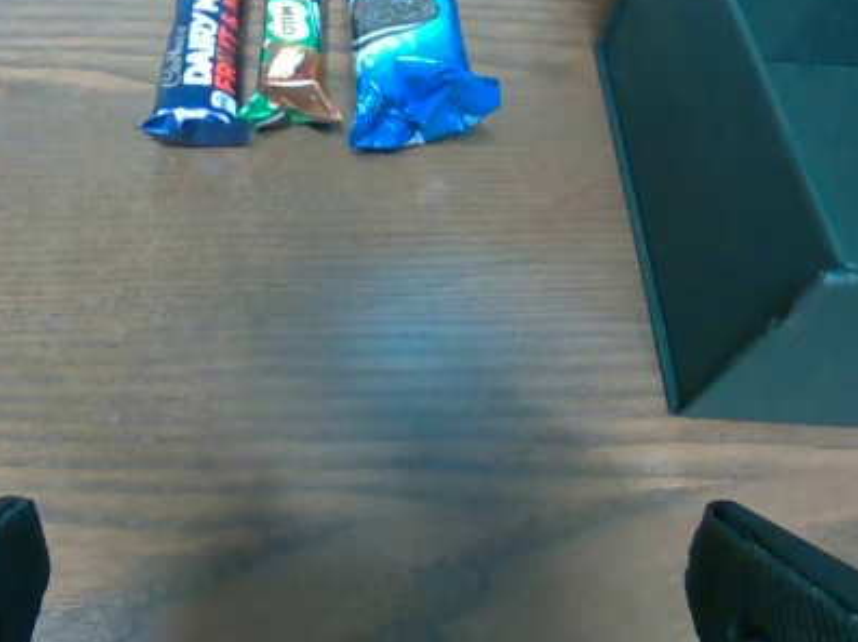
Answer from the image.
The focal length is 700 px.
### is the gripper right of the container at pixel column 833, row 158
Nope

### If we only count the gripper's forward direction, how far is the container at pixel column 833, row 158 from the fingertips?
20.5 cm

